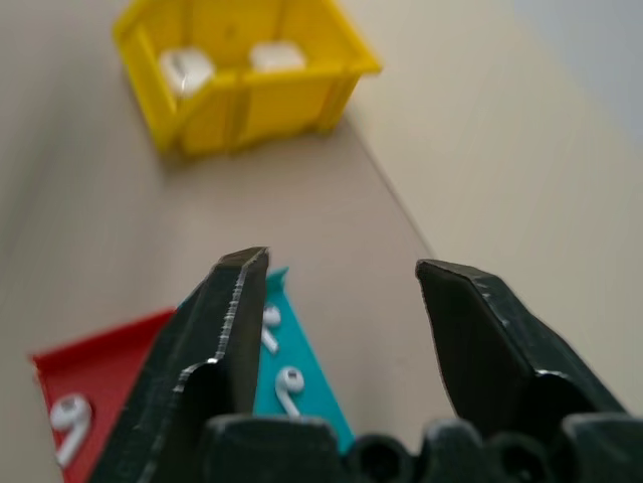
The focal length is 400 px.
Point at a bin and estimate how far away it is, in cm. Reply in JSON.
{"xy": [240, 101], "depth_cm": 25.8}
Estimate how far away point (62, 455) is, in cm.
19.1
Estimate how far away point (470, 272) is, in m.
0.080
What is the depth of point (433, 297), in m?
0.094
